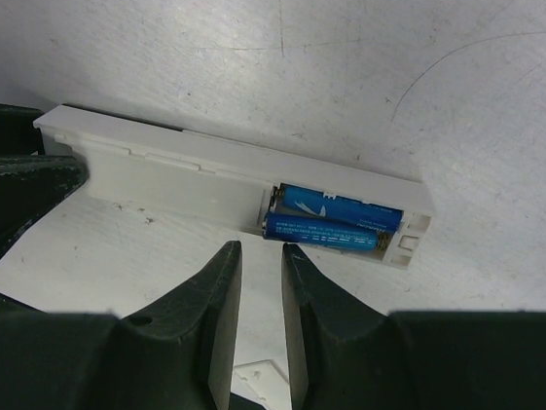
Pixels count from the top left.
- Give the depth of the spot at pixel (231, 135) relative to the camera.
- About 15 cm from the camera.
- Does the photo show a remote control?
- yes
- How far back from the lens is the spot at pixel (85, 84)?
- The camera is 15 cm from the spot at pixel (85, 84).
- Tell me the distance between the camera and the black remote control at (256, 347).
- The camera can't see the black remote control from here.
